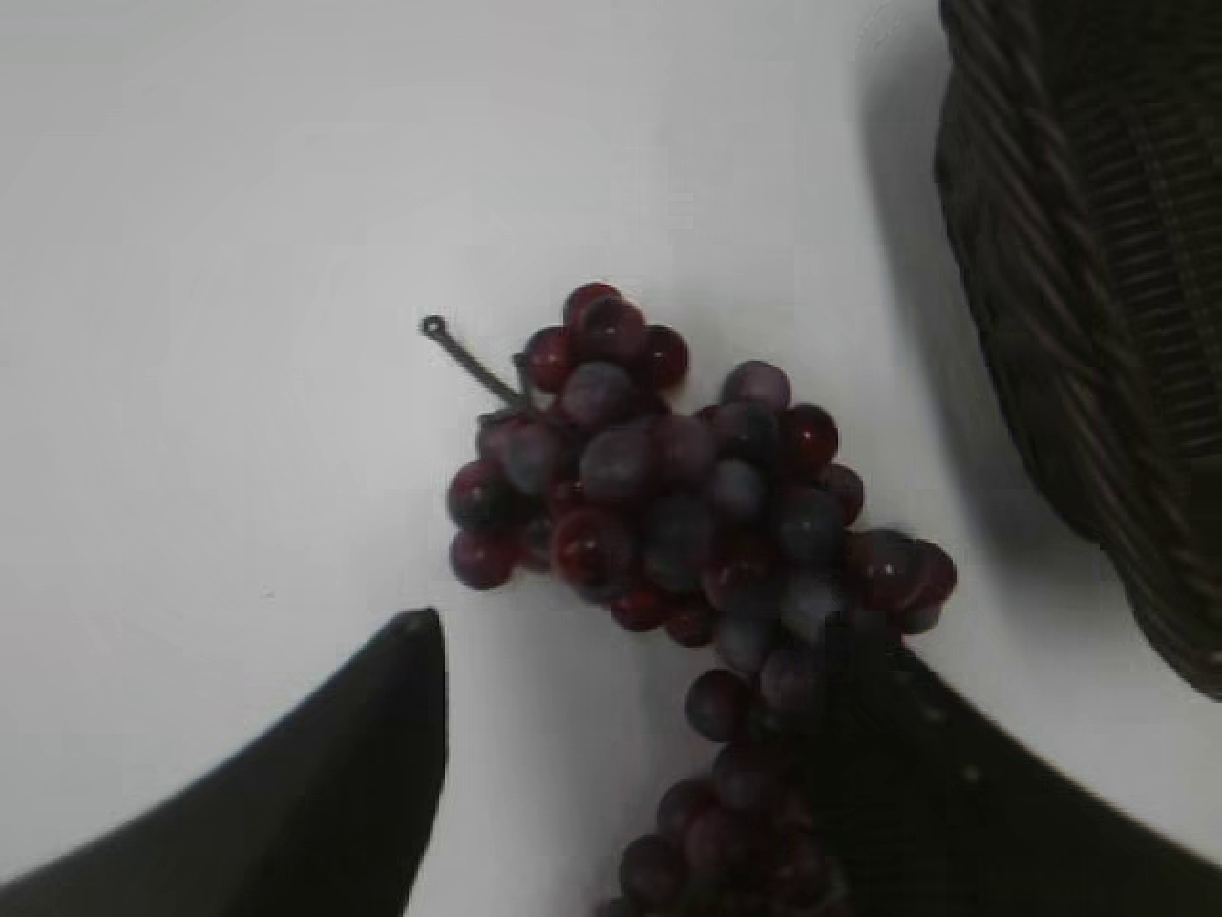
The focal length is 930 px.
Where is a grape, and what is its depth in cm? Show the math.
Location: (482, 558)
Edge pixels: (449, 558), (515, 565)
Size in the image = √((515 − 449)² + (565 − 558)²) = 66 px
Actual size ≈ 1.6 cm
Distance = focal length × actual size / size in the image = 930 × 1.6 / 66 = 22.5 cm
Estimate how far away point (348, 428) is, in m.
0.23
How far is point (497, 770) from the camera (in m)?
0.23
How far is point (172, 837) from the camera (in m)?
0.07
